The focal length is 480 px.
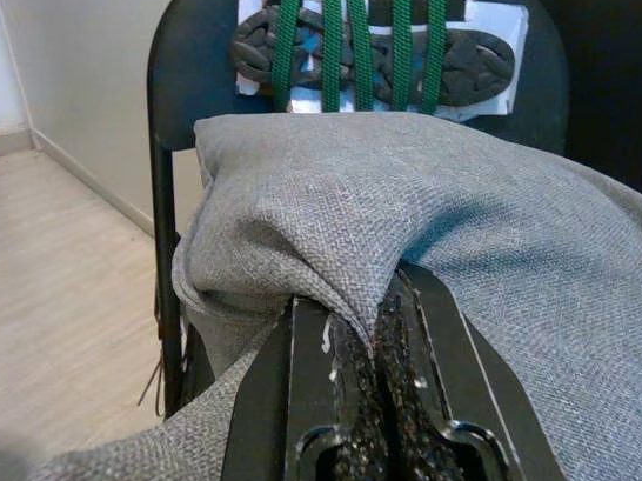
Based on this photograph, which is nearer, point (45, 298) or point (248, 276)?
point (248, 276)

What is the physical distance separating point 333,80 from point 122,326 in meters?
0.789

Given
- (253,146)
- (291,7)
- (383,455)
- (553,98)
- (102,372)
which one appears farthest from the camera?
(102,372)

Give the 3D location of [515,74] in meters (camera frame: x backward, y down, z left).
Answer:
(-0.471, -0.164, -0.192)

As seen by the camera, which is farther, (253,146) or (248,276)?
(253,146)

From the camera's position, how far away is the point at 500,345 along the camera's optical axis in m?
0.097

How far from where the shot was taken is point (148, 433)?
0.076 m

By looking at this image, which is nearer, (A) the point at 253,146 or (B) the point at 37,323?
(A) the point at 253,146

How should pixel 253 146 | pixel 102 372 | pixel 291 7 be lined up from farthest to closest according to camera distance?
pixel 102 372 → pixel 291 7 → pixel 253 146

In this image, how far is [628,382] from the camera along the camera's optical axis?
0.098 meters

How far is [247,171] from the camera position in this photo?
149 mm

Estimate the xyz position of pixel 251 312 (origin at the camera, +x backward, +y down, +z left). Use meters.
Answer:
(-0.109, 0.016, 0.016)

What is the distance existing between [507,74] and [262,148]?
345 mm

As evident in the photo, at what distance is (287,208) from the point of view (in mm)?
99

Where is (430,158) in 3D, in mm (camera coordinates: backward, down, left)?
(-140, -24, -32)

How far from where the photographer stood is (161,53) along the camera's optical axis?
41.9cm

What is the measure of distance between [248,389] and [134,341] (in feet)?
3.258

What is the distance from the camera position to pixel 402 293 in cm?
8.3

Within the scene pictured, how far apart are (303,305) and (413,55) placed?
396 mm

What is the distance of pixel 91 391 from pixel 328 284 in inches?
37.40

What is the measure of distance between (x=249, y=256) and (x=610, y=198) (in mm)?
149

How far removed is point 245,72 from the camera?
41.0cm

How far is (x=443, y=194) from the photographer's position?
108mm
